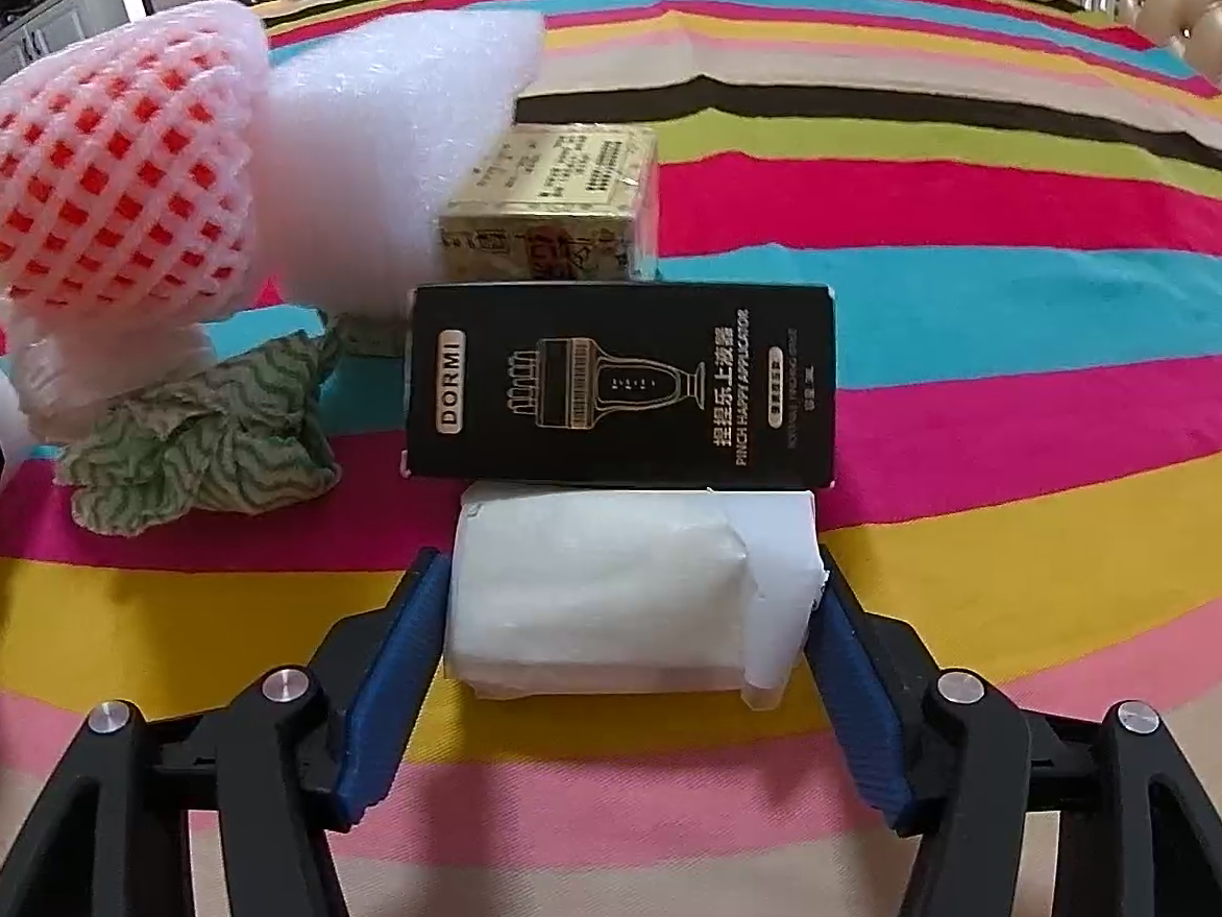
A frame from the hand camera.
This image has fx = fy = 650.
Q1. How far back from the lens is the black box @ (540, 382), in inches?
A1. Around 4.8 in.

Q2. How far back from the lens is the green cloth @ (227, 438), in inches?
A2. Around 5.1 in.

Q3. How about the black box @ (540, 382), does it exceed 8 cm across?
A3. No

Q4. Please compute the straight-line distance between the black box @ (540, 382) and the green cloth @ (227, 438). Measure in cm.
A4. 7.8 cm or so.

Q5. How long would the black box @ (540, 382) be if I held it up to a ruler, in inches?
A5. 3.3 in, roughly.

